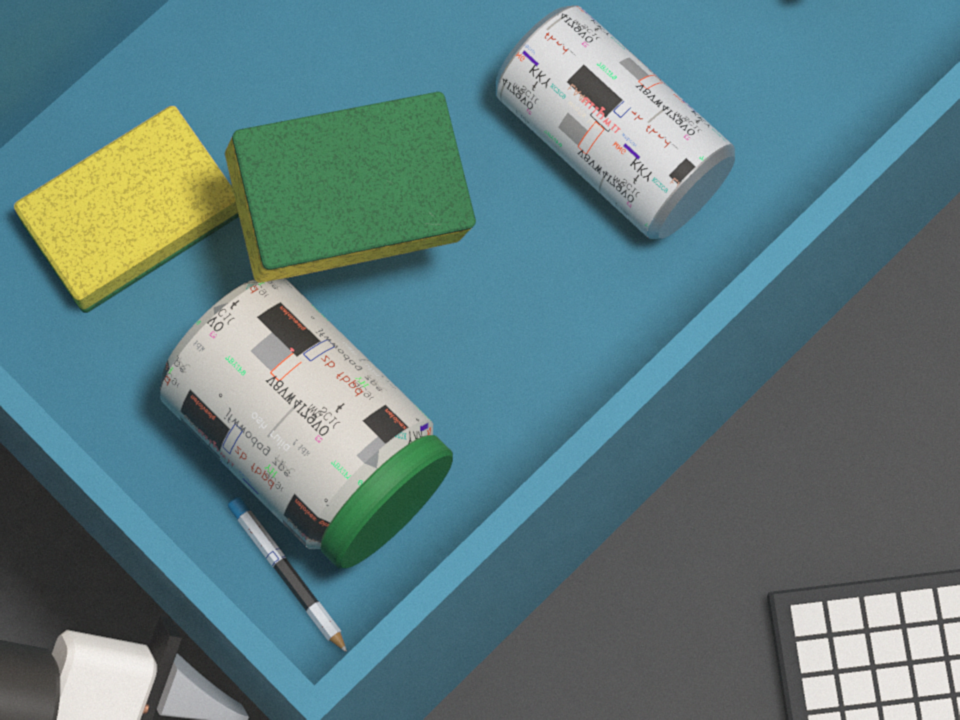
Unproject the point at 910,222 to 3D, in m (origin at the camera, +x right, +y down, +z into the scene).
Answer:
(0.225, -0.072, 1.357)

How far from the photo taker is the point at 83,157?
1.42 metres

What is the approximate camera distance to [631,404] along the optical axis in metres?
1.15

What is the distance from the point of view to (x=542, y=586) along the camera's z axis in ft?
4.29

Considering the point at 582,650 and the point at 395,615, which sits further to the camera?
the point at 582,650

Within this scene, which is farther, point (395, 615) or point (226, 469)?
point (226, 469)

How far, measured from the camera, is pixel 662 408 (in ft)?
3.92

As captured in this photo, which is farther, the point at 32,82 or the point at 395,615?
the point at 32,82

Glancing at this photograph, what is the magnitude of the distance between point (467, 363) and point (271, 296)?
0.417 feet

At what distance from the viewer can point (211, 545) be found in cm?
135.5

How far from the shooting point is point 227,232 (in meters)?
1.41

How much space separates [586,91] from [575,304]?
0.12 meters

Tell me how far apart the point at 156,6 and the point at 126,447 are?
0.25 m

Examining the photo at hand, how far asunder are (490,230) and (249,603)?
0.24 metres

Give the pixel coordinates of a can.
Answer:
(614,121)

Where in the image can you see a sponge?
(349, 186)

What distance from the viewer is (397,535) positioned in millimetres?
1356

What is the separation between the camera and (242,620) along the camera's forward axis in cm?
112.3

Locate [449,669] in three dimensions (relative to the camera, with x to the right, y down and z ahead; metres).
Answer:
(-0.015, 0.152, 1.277)
